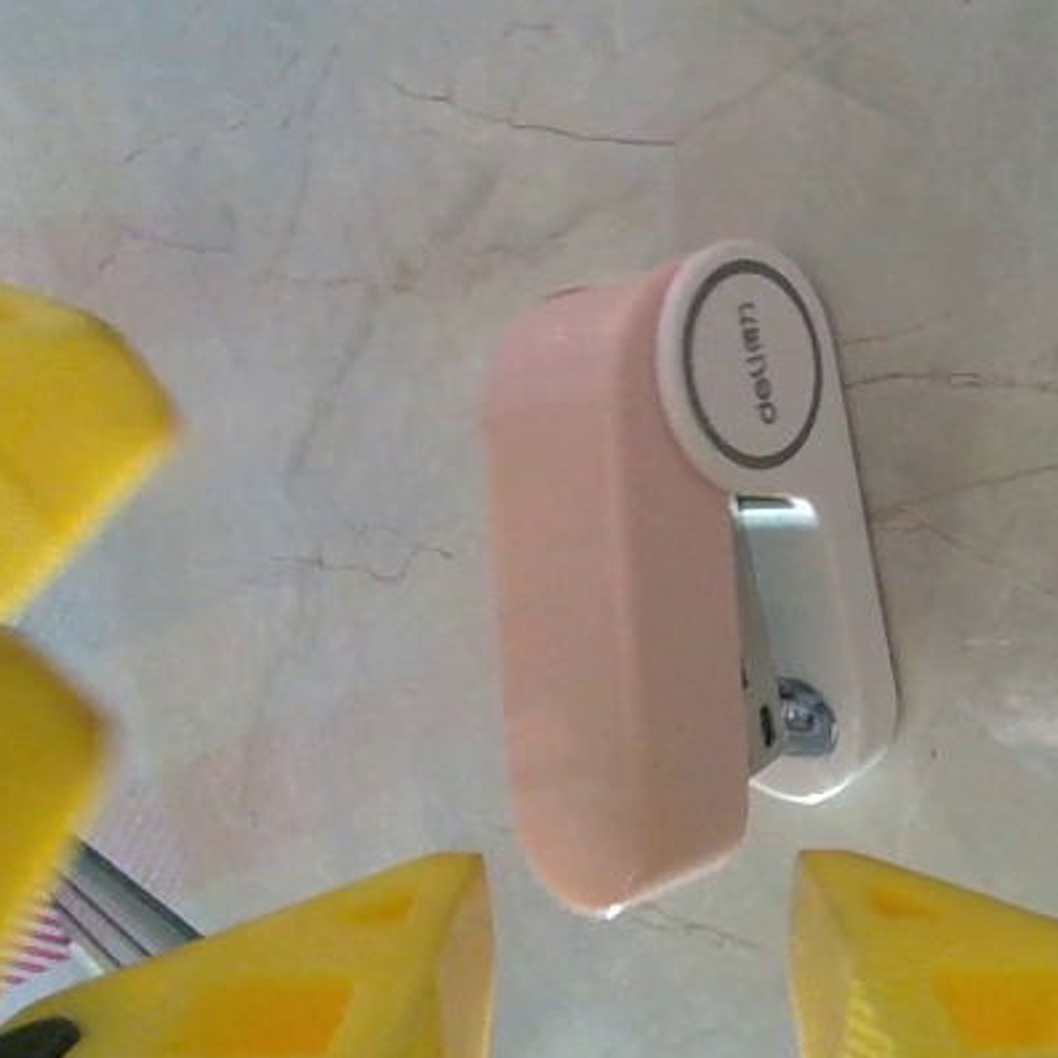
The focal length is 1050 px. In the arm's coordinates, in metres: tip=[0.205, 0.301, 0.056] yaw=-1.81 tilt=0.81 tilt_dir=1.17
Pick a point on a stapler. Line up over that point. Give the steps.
Stapler: pixel (646, 590)
Spot straight below the gripper: (724, 848)
Error right in the image ≈ -0.009 m
Error up in the image ≈ 0.025 m
Image right, in the arm's axes = (cos(yaw), sin(yaw)) = (cos(-1.81), sin(-1.81)) = (-0.237, -0.972)
Image up, in the arm's axes = (-sin(yaw), cos(yaw)) = (0.972, -0.237)
Move = error right * image right + error up * image up = -0.009 * (-0.237, -0.972) + 0.025 * (0.972, -0.237) = (0.026, 0.003) m
Goal = tip + move = (0.205, 0.301) + (0.026, 0.003) = (0.231, 0.304) m
Length of the move = sqrt(0.026^2 + 0.003^2) = 0.026 m
Lined up already (within 0.02 m)? 0.026 >= 0.02, so no
